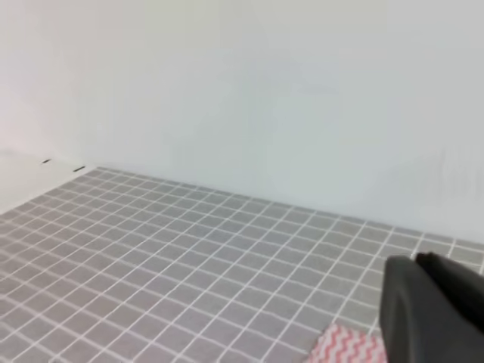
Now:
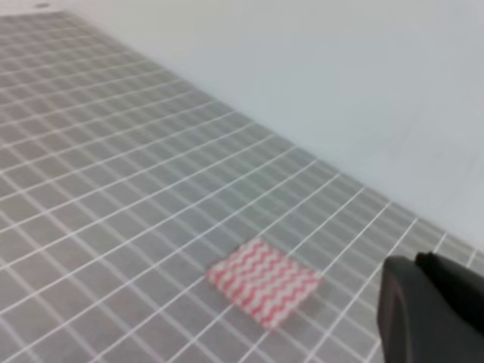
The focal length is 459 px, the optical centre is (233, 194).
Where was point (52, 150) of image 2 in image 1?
[120, 298]
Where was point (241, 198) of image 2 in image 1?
[305, 288]
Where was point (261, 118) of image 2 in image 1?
[298, 200]
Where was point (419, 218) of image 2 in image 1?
out of view
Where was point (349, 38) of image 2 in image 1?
[352, 106]
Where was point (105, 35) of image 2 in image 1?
[139, 173]
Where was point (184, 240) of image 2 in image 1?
[263, 350]
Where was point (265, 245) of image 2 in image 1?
[343, 330]
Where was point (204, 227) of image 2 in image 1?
[278, 329]
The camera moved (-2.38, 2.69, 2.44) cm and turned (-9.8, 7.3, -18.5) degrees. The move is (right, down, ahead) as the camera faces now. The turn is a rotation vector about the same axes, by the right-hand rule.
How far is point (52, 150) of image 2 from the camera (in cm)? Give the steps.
Same point in image 1: (120, 298)
Lens distortion: small
Corrected for the turn = (120, 298) rotated by (9.8, -7.3, 18.5) degrees = (43, 170)
Disparity in y = 170 - 150 = 20 px
Pixels from centre = 170 - 194 = -24 px
Depth = (focal length * move down - pixels from centre * move ahead) / disparity = (459 * 2.69 - (-24) * 2.44) / 20 = (1234.71 - (-58.56)) / 20 = 1293.27 / 20 = 64.7 cm
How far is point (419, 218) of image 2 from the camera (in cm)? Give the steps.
Same point in image 1: out of view, so can't triangulate
Estimated depth: about 75.4 cm
